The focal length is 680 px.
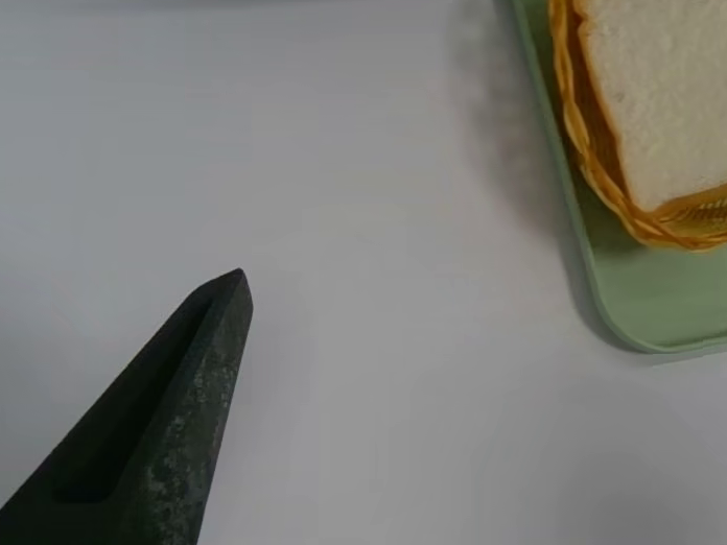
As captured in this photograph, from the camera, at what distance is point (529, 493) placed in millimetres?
290

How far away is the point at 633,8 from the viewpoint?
31.0 cm

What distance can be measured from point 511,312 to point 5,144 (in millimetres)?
246

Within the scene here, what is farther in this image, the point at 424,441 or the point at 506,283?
the point at 506,283

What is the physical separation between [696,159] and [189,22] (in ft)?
0.84

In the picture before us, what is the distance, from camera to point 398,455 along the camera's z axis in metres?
0.29

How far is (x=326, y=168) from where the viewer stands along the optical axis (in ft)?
1.11

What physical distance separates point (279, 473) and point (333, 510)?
0.03 m

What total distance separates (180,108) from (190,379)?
0.27m

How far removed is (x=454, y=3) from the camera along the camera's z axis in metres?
0.37

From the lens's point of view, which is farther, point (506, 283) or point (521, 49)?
point (521, 49)

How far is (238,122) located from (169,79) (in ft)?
0.13

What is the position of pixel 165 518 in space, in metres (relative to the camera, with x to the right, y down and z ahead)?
(-0.024, 0.031, 0.086)

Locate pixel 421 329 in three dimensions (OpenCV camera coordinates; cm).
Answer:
(2.8, 2.7, 31.3)

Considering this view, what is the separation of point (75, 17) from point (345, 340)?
0.688 feet

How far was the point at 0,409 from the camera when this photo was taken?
0.30 m

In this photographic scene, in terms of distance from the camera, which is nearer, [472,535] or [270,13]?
[472,535]

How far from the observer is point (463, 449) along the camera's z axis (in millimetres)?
296

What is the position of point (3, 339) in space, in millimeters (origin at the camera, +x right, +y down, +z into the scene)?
(-151, 29, 305)

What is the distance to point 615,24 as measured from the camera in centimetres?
31.1

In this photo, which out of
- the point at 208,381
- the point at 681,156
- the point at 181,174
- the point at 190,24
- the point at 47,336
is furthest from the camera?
the point at 190,24

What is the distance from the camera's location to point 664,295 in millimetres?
321

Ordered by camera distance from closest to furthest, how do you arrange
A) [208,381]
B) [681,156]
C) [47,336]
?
[208,381], [681,156], [47,336]
